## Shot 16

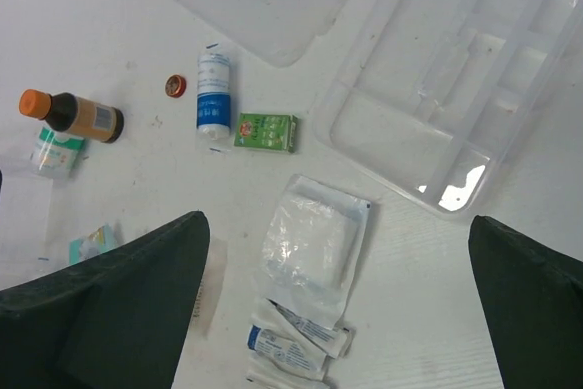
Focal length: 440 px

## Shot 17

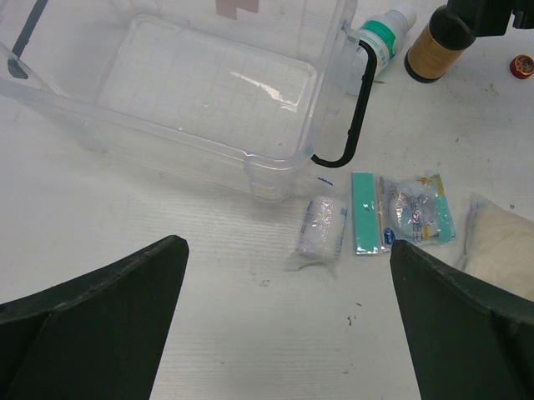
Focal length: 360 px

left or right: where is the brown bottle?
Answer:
Right
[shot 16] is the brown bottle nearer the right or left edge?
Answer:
Left
